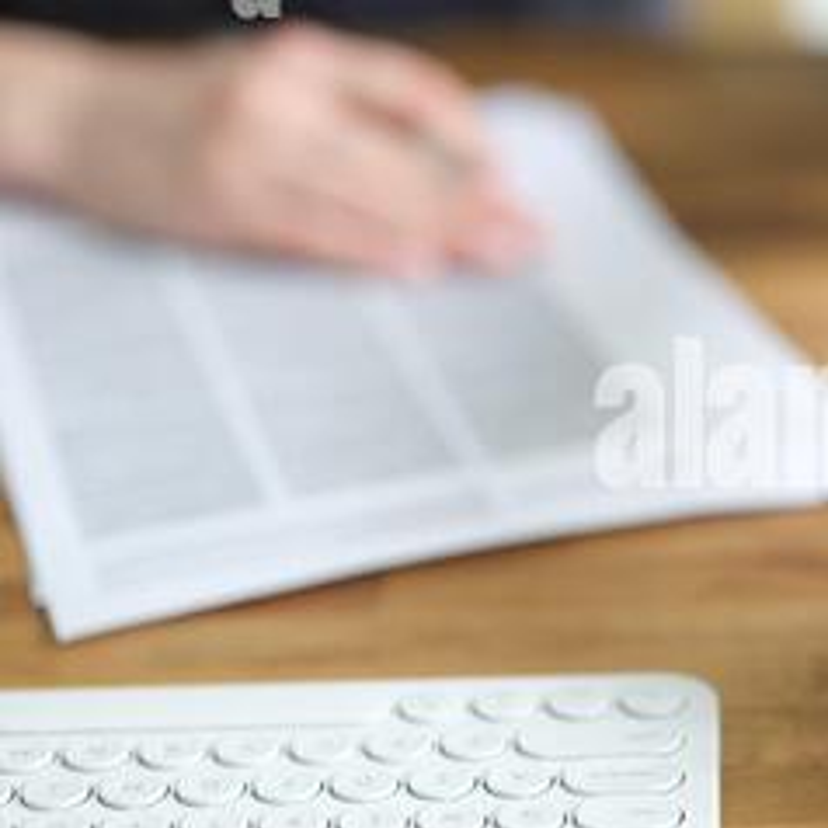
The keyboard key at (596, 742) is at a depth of 0.757 metres.
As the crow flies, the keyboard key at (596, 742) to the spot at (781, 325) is 0.202 metres.
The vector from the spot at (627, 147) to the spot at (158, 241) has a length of 0.147 metres.
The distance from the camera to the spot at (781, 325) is 0.931 metres.
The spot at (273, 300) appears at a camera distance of 0.935 metres.
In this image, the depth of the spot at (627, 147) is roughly 1.039 metres.
